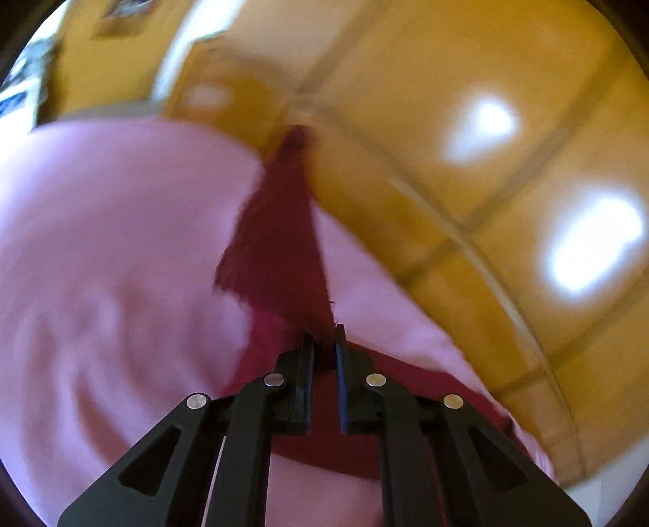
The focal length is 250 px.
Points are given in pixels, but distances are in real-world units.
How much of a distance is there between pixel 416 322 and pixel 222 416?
35.3cm

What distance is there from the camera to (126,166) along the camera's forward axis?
8.27 inches

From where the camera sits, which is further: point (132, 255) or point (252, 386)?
point (132, 255)

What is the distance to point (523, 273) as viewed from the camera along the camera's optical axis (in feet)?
1.088

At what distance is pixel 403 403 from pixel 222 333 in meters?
0.169

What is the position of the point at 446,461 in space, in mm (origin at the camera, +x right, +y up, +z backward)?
(33, -53, -47)

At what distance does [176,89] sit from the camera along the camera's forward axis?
1.596ft

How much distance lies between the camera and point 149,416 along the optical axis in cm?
11.5

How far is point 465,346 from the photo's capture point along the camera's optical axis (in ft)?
1.448

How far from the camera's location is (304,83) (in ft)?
1.197

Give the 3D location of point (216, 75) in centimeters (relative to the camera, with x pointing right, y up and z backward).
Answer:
(-26.4, 46.5, -42.4)

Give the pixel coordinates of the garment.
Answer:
(280,243)

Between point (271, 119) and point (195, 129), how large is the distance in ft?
0.507

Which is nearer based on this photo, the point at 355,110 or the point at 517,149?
the point at 517,149

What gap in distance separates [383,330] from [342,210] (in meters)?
0.233

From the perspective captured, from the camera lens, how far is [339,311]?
0.289m

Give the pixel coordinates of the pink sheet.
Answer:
(102, 243)

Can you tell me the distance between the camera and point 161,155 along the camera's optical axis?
257mm

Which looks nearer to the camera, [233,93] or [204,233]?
[204,233]
